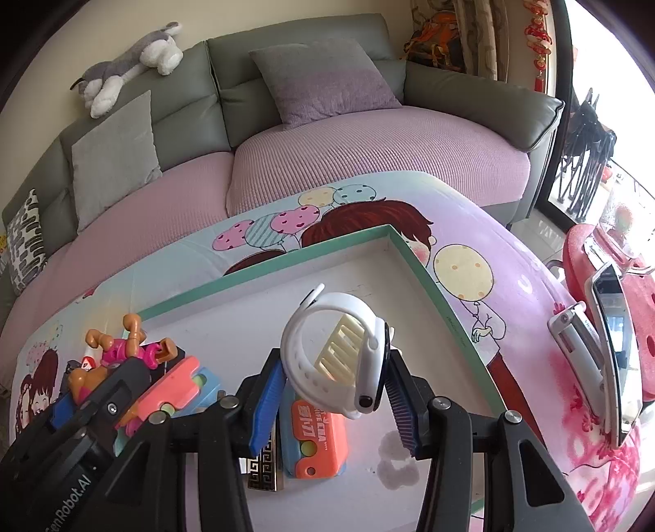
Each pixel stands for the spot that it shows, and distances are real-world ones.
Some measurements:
The Euclidean distance from the spot at pixel <136, 419> to the spot at pixel <136, 240> measures 45 centimetres.
As far as I can tell, the spot at pixel <136, 240> is 39 centimetres from the camera.
The distance between the camera and the spot at pixel <141, 208> comes out to 47 centimetres.
From where the picture was taken, the spot at pixel <258, 195> is about 42 centimetres away.
From the lens, the spot at pixel <499, 377> is about 15 centimetres away.
From the lens, the spot at pixel <258, 102> is about 65 centimetres away.
The scene depth at the spot at pixel <327, 366> is 14 centimetres.
The spot at pixel <136, 419> lies at roughly 9 centimetres from the camera.
